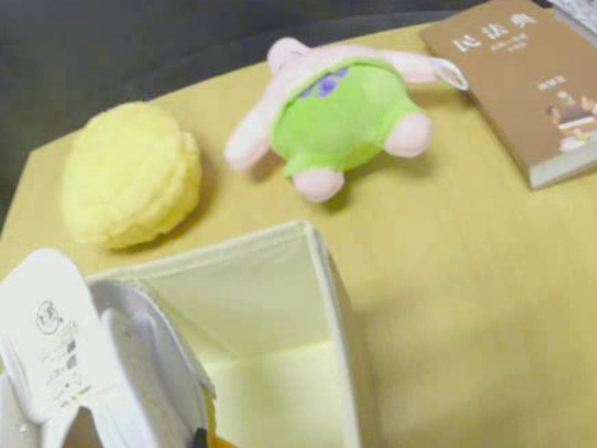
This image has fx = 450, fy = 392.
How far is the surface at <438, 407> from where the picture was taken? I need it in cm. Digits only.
28.6
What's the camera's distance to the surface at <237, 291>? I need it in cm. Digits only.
25.2
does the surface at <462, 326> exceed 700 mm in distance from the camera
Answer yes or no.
no
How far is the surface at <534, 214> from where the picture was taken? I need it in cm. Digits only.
36.8
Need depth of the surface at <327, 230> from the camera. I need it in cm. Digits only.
41.2
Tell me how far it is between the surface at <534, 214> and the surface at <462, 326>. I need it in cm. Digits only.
13.9
